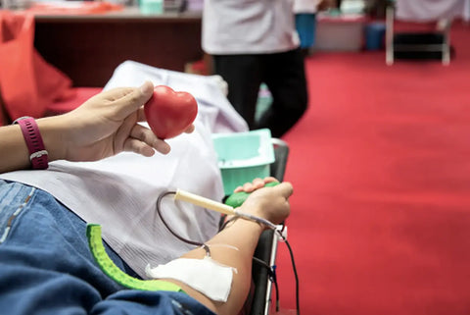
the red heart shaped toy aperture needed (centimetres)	7.5
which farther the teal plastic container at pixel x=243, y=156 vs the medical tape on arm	teal plastic container
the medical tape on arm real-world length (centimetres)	10.8
